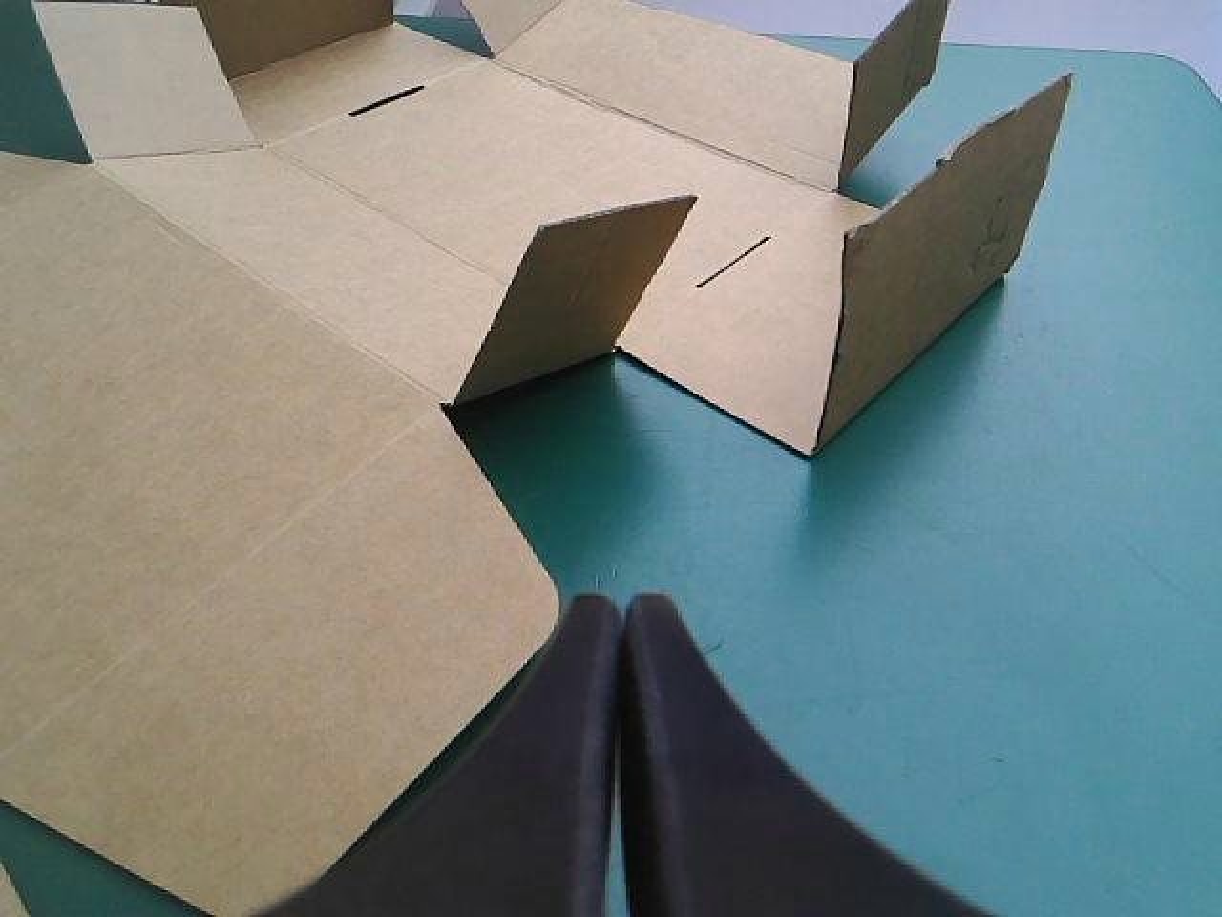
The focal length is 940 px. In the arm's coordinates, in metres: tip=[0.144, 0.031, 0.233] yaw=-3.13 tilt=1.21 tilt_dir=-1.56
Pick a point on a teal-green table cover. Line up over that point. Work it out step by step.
Teal-green table cover: pixel (961, 610)
Spot straight below the gripper: below the picture
Offset right in the picture ≈ 0.117 m
Offset up in the picture ≈ 0.124 m
Picture right, in the arm's axes = (cos(yaw), sin(yaw)) = (cos(-3.13), sin(-3.13)) = (-1.000, -0.012)
Picture up, in the arm's axes = (-sin(yaw), cos(yaw)) = (0.012, -1.000)
Move = offset right · picture right + offset up · picture up = 0.117 · (-1.000, -0.012) + 0.124 · (0.012, -1.000) = (-0.116, -0.125) m
New position = tip + move = (0.144, 0.031) + (-0.116, -0.125) = (0.028, -0.094) m
Distance to move = √((-0.116)² + (-0.125)²) = 0.171 m
Already lined up (within 0.02 m)? 0.171 ≥ 0.02, so no
